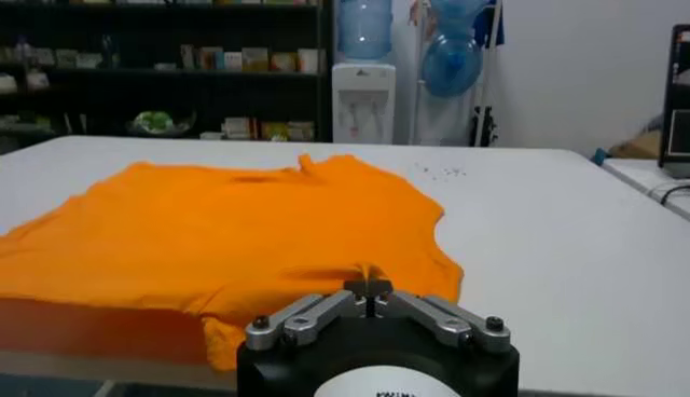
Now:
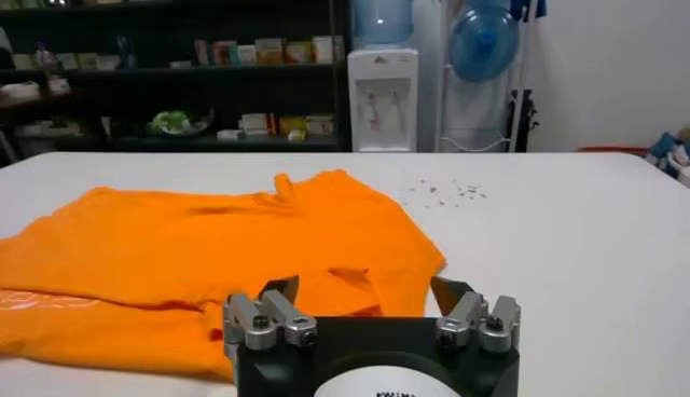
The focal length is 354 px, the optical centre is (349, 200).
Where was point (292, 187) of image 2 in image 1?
[313, 165]
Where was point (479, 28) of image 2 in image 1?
[448, 51]
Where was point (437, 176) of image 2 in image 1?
[426, 161]
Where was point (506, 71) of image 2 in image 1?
[470, 90]
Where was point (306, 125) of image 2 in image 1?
[288, 131]
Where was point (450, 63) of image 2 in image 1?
[422, 79]
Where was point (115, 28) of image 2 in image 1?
[98, 27]
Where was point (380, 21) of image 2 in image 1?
[362, 38]
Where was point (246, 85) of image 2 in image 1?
[230, 90]
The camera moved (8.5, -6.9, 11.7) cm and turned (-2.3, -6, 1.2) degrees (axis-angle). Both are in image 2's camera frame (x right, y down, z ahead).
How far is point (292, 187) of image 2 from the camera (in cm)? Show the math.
Match in image 1: (313, 165)
Lens distortion: small
Without the rotation = (313, 165) rotated by (2.3, 6, -1.2) degrees = (349, 151)
Disparity in x = 349 - 292 = 57 px
Pixels from centre = 349 - 349 = 0 px
Depth = (focal length * move right - pixels from centre * move ahead) / disparity = (354 * 8.5 - 0 * 11.7) / 57 = (3009 - 0) / 57 = 3009 / 57 = 52.8 cm
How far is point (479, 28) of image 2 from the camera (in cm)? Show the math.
Match in image 1: (448, 51)
Lens distortion: small
Without the rotation = (448, 51) rotated by (2.3, 6, -1.2) degrees = (488, 26)
Disparity in x = 488 - 479 = 9 px, too small to triangulate
Estimated depth ≈ 134.3 cm
